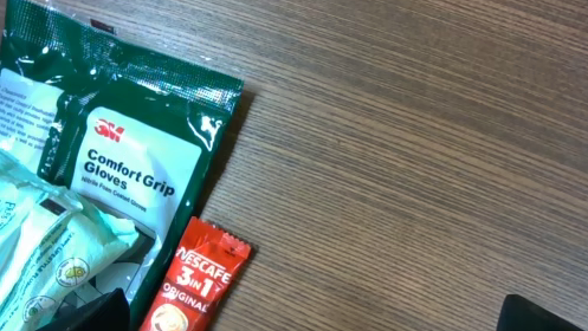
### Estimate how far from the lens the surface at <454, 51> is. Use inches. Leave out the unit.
7.5

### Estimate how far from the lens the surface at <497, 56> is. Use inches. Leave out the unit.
7.4

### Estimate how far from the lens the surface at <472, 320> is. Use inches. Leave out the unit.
7.0

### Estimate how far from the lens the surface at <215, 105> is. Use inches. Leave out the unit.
7.7

